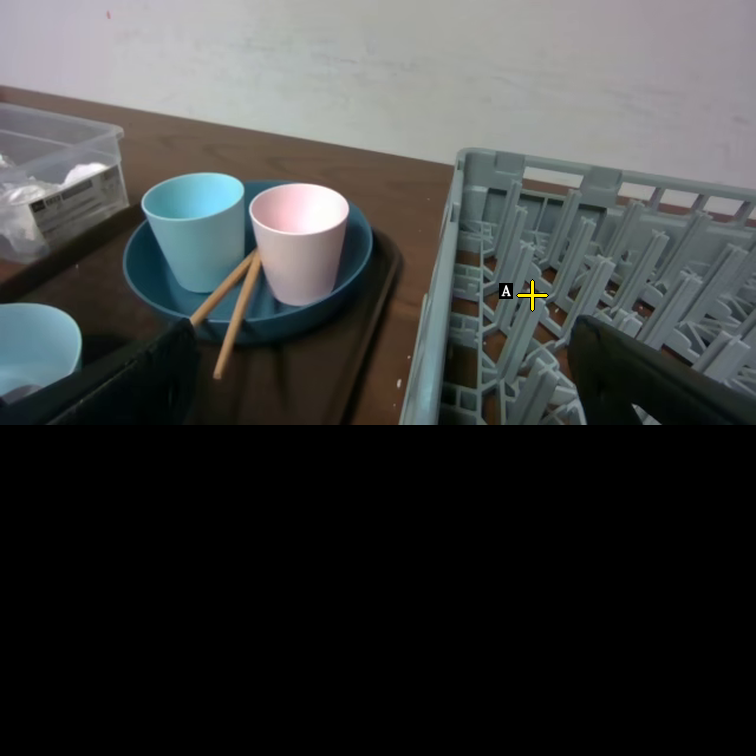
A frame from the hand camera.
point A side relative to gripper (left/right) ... right
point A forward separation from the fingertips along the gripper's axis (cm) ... 11.1
